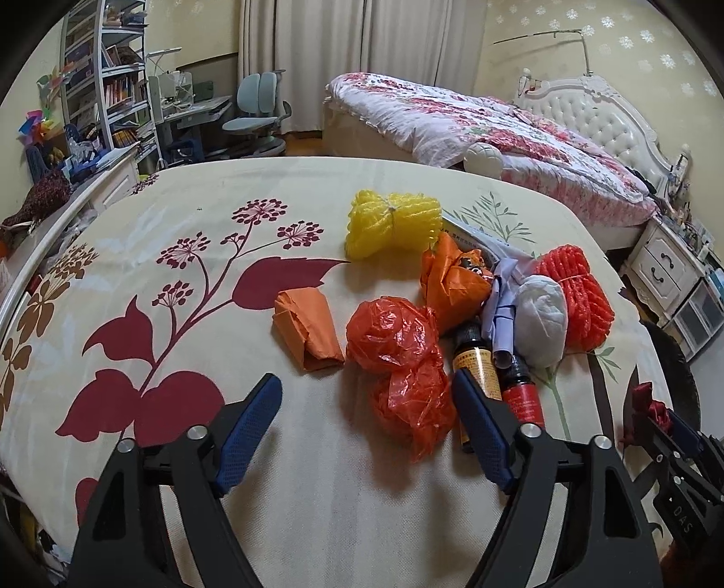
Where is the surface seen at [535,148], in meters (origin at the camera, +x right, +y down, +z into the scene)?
(0.526, -0.475, 0.629)

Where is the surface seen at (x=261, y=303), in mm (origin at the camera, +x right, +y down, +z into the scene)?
(-67, 0, 174)

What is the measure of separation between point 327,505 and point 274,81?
246.2 centimetres

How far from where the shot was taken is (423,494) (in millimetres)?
105

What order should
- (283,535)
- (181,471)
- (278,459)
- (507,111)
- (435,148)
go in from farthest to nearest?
(507,111), (435,148), (278,459), (283,535), (181,471)

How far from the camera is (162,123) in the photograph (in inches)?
46.21

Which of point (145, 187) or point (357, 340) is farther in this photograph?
point (145, 187)

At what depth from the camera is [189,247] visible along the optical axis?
0.211 m

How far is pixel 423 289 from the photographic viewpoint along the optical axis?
176mm

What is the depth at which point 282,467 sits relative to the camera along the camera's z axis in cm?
11.0

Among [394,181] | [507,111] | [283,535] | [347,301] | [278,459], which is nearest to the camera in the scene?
[283,535]

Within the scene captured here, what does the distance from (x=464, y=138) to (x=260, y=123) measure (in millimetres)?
1805

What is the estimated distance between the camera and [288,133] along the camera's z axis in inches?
91.79

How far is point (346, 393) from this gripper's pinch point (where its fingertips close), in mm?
16

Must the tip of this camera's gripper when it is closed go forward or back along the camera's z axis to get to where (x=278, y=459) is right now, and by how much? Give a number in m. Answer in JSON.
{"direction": "back", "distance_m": 0.019}

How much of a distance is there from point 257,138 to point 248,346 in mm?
2500

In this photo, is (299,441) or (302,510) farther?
(299,441)

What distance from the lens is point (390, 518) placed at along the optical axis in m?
0.097

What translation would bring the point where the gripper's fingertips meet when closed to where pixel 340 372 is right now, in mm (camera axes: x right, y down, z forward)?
(-12, 2, 16)

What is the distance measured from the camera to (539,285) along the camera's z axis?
128mm

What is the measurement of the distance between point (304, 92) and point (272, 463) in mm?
2837

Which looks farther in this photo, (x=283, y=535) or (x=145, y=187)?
(x=145, y=187)

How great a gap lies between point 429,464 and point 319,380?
71mm

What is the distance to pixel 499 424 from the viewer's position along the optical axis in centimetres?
7.6

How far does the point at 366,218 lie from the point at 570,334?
0.157 meters

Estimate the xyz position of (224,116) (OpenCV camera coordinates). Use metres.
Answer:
(-1.248, -1.682, 1.838)

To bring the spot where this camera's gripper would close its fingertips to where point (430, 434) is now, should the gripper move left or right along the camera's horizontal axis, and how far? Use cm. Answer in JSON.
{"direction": "right", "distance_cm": 2.8}
